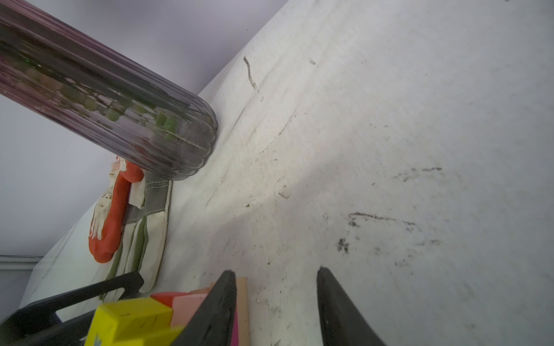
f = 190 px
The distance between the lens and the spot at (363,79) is 14.8 cm.
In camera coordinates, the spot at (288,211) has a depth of 14.7 cm.
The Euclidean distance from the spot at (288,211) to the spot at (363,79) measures 10.9 cm.
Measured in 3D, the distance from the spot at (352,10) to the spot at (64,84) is 24.5 cm.
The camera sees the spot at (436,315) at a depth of 8.7 cm.
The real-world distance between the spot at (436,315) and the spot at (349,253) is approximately 4.2 cm.
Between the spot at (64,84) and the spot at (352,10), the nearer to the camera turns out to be the spot at (64,84).
